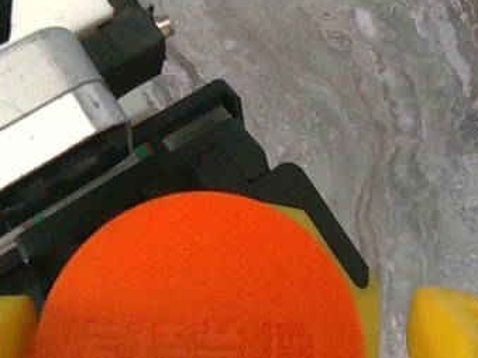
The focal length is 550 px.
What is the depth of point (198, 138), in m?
0.160
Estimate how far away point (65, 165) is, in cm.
10.3
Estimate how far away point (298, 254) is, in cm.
8.5
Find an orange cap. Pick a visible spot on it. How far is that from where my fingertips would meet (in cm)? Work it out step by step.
Where the fingertips would meet: pixel (222, 317), depth: about 9.3 cm
Orange cap: pixel (200, 323), depth: about 7.9 cm
Forward = object depth - fingertip depth = 7.9 - 9.3 = -1.4 cm
Right of the fingertips: about -0.3 cm
Down from the fingertips: about -0.4 cm
Straight-line distance = sqrt(forward^2 + right^2 + down^2) = sqrt((-1.4)^2 + (-0.3)^2 + (-0.4)^2) = 1.5 cm
